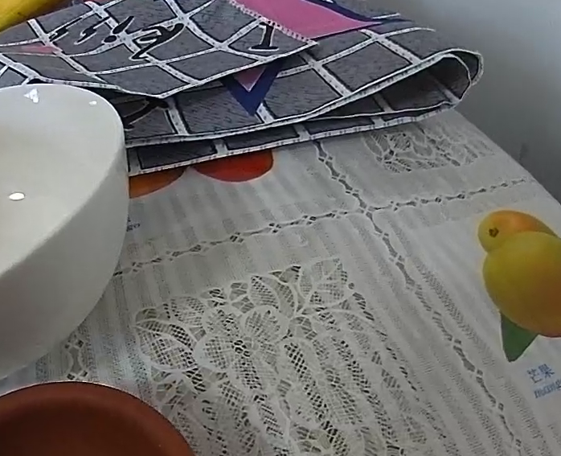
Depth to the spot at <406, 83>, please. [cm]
24.3 cm
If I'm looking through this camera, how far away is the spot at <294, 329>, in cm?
15.7 cm
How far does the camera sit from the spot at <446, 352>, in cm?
15.5 cm
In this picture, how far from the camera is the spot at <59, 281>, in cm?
11.1 cm
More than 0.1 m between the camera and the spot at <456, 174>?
Yes
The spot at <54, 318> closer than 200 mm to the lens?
Yes
